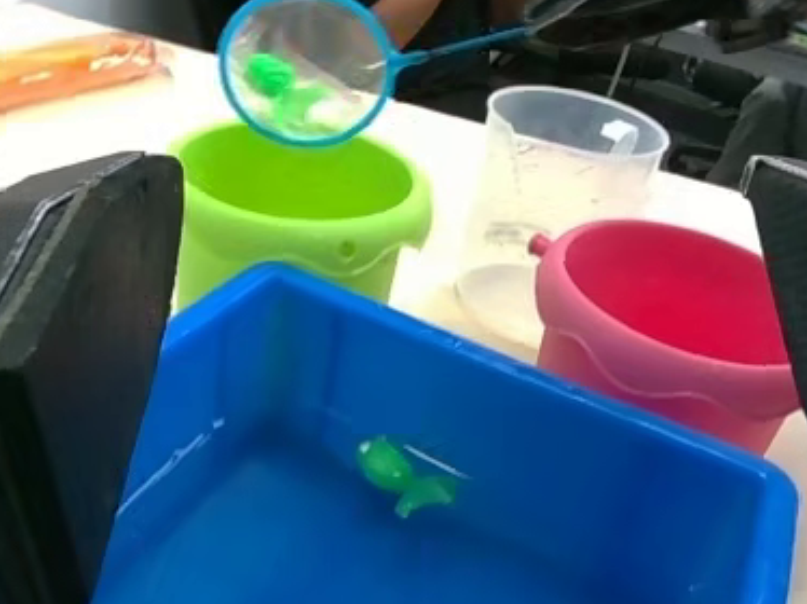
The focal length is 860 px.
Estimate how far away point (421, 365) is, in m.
0.296
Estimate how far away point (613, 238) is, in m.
0.350
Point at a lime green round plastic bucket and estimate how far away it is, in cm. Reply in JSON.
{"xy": [251, 221], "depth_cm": 30.6}
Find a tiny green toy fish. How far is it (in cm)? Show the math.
Position in the image: (385, 464)
Edge pixels: (358, 456), (435, 504)
Apparent span = √((435 − 358)² + (504 − 456)²) = 91 px
Physical span ≈ 3.3 cm
Depth = focal length × physical span / apparent span = 860 × 3.3 / 91 = 31.2 cm
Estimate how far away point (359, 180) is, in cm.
39.9
